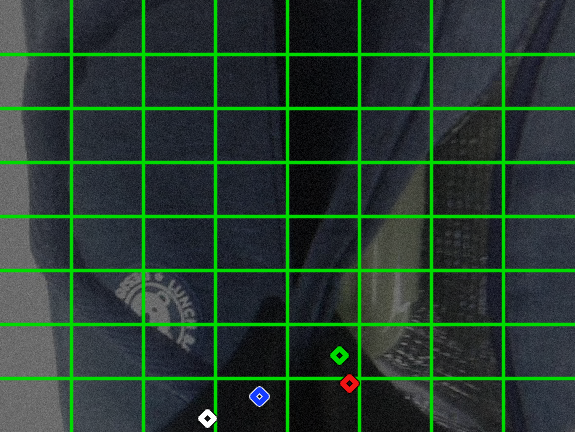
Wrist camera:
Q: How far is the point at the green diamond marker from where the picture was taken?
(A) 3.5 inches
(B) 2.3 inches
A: (A)
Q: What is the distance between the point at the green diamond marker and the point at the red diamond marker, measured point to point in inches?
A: 0.3 inches
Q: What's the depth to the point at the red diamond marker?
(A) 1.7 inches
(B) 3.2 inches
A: (B)
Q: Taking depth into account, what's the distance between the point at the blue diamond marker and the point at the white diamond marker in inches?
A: 0.4 inches
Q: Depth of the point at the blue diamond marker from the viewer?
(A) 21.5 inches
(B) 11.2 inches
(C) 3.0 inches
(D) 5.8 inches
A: (C)
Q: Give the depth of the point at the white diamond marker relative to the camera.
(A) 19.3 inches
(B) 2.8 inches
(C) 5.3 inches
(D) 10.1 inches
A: (B)
